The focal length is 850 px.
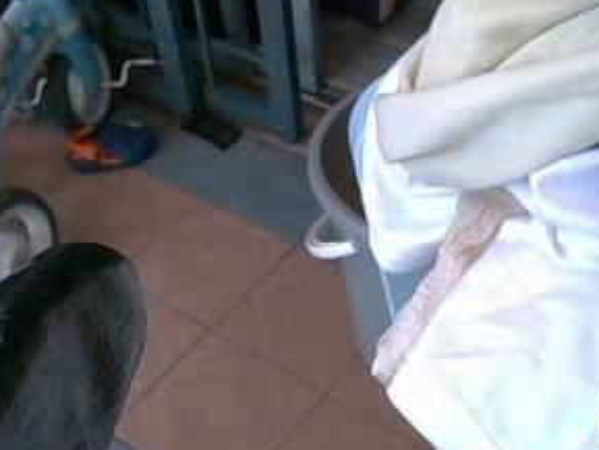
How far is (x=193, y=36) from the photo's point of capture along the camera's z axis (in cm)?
127.8

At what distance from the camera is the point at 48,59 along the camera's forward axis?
126.2 centimetres

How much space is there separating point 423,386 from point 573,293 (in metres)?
0.05

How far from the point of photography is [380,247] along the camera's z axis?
1.230 feet

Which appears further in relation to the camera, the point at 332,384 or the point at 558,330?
the point at 332,384

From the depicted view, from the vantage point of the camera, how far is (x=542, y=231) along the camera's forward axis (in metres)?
0.23

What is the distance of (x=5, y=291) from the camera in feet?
0.27

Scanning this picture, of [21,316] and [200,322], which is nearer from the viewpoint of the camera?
[21,316]

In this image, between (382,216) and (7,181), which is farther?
(7,181)

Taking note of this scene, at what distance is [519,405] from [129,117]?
46.73 inches

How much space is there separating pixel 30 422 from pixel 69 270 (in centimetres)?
2.1

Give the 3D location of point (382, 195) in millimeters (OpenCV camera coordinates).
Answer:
(34, -12, 348)

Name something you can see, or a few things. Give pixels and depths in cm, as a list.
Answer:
- white cloth (554, 349): 22.0 cm

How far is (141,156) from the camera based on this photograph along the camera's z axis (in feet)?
4.16

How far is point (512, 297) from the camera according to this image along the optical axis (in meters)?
0.23

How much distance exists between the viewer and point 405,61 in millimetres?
294

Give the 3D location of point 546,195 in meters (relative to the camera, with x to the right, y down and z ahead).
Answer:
(0.067, -0.008, 0.225)

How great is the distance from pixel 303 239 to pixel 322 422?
0.27m
